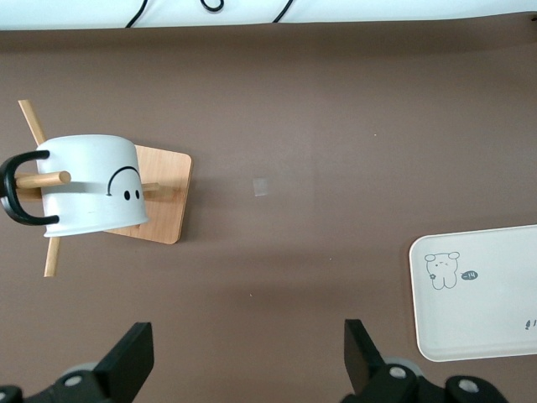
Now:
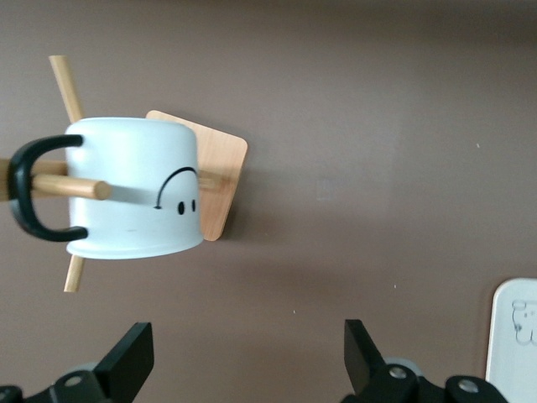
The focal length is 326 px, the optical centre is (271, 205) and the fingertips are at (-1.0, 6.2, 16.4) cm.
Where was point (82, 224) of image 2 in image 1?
[54, 213]
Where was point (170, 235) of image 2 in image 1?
[121, 214]
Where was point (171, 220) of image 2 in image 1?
[120, 204]
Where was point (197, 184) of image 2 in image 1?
[139, 180]
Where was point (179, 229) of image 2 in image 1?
[128, 210]
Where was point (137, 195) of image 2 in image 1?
[92, 187]
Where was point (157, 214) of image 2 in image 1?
[109, 199]
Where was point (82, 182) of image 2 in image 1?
[51, 175]
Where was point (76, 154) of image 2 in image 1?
[45, 164]
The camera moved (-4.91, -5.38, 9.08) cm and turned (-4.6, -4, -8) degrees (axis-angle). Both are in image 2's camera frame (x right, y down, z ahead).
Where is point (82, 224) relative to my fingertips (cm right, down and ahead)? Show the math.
Match in image 1: (54, 213)
Lens distortion: small
Corrected for the turn = (54, 213) rotated by (4.6, 4, 8) degrees = (87, 159)
Shift in y = 159 − 224 = -65 px
Pixels from centre = 159 − 205 = -46 px
Depth = (focal length × move down − pixels from centre × move ahead) / shift = (326 × (-5.38) − (-46) × 9.08) / (-65) = (-1753.88 − (-417.68)) / (-65) = -1336.2 / (-65) = 20.6 cm
Right of the camera = (x − centre x) × depth / focal length = (82 − 271) × 20.6 / 326 = -11.9 cm
Down from the camera = (y − centre y) × depth / focal length = (224 − 205) × 20.6 / 326 = 1.2 cm
Offset = (right, down, depth) − fingertips = (-11.9, 1.2, 20.6) − (-1.0, 6.2, 16.4) = (-10.9, -5.0, 4.2) cm
Would the fingertips close on that exact spot? no
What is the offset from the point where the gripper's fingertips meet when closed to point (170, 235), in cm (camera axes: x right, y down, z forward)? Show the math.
Match in image 1: (121, 214)
Lens distortion: small
Corrected for the turn = (121, 214) rotated by (4.6, 4, 8) degrees = (149, 169)
Shift in y = 169 − 235 = -66 px
Pixels from centre = 169 − 205 = -36 px
Depth = (focal length × move down − pixels from centre × move ahead) / shift = (326 × (-5.38) − (-36) × 9.08) / (-66) = (-1753.88 − (-326.88)) / (-66) = -1427 / (-66) = 21.6 cm
Right of the camera = (x − centre x) × depth / focal length = (170 − 271) × 21.6 / 326 = -6.7 cm
Down from the camera = (y − centre y) × depth / focal length = (235 − 205) × 21.6 / 326 = 2.0 cm
Offset = (right, down, depth) − fingertips = (-6.7, 2.0, 21.6) − (-1.0, 6.2, 16.4) = (-5.7, -4.2, 5.2) cm
Would the fingertips close on that exact spot? no
